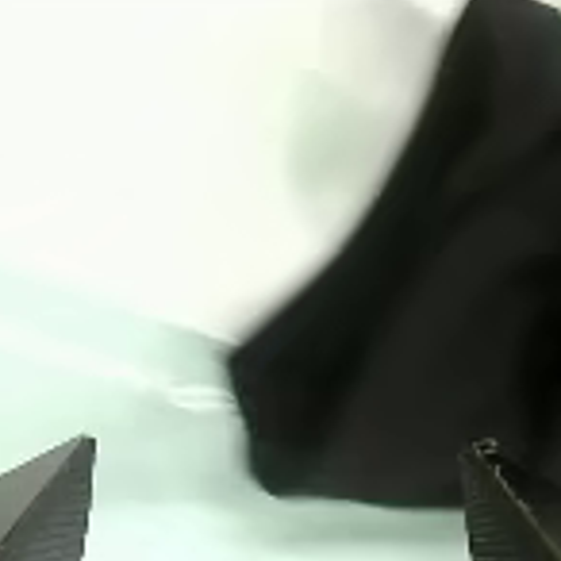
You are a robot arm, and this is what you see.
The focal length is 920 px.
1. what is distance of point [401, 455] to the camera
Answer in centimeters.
32.4
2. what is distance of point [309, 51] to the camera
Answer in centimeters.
25.1
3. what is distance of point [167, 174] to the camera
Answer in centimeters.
24.8
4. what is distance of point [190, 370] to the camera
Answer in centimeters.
27.5
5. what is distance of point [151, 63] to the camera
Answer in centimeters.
23.5
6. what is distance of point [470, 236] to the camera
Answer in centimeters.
29.8
